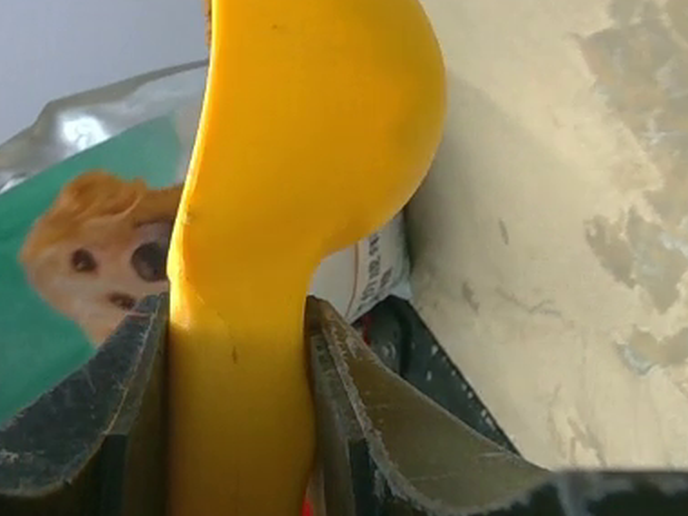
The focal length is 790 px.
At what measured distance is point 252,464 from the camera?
0.11m

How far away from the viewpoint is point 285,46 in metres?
0.12

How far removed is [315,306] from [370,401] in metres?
0.04

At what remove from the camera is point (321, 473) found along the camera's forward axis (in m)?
0.11

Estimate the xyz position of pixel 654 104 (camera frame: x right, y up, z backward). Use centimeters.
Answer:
(11.9, 6.0, -31.7)

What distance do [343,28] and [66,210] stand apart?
309 millimetres

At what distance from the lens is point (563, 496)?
3.6 cm

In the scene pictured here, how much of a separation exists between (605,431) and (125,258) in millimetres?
255

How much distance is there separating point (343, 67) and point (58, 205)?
31.0cm

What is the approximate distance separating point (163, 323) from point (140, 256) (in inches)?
11.40

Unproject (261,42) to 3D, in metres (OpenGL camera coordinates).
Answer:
(-0.012, 0.032, -0.115)

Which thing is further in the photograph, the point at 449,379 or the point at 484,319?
the point at 449,379

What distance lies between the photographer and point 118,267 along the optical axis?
1.302ft

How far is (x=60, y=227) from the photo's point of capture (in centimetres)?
39.2

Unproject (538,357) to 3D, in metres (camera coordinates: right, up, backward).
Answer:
(0.106, -0.055, -0.455)

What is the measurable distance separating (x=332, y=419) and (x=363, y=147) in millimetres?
44

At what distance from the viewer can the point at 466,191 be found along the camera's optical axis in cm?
48.8

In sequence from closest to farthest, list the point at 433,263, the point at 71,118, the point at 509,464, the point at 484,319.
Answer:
the point at 509,464 < the point at 71,118 < the point at 484,319 < the point at 433,263

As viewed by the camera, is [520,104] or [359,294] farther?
[359,294]

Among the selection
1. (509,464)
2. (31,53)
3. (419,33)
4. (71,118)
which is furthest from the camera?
(31,53)

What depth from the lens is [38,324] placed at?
1.241ft

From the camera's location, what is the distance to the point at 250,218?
0.12 metres
